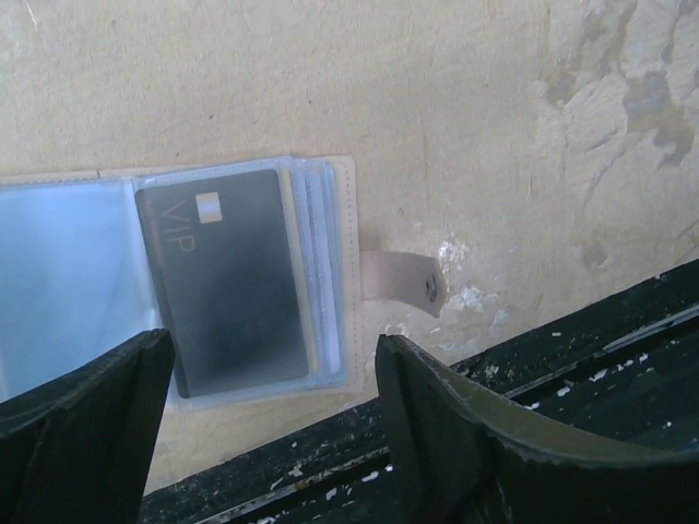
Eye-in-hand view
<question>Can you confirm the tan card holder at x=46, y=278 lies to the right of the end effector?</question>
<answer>No</answer>
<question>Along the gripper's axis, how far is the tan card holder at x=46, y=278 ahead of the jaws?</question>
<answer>About 37 millimetres along the axis.</answer>
